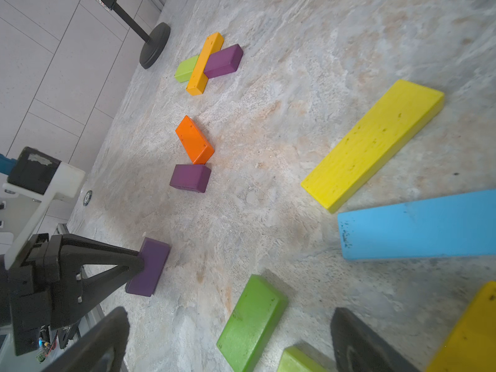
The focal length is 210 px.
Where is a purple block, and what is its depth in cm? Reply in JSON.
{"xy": [225, 59], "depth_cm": 28.9}
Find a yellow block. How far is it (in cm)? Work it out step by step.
Position in the image: (411, 102)
Opposite edges: (356, 124), (390, 157)
Size in pixels = sqrt((390 - 356)**2 + (157 - 124)**2) = 47 px
True size ~ 3.1 cm
Depth = focal length * true size / size in pixels = 210 * 3.1 / 47 = 13.9 cm
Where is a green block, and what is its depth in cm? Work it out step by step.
Position in the image: (262, 303)
Opposite edges: (231, 315), (270, 335)
Size in pixels = sqrt((270 - 231)**2 + (335 - 315)**2) = 44 px
True size ~ 3.3 cm
Depth = focal length * true size / size in pixels = 210 * 3.3 / 44 = 15.8 cm
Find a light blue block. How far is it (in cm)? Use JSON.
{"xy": [392, 233], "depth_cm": 11.8}
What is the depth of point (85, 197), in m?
0.56
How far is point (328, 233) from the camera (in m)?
0.15
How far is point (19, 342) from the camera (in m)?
0.16
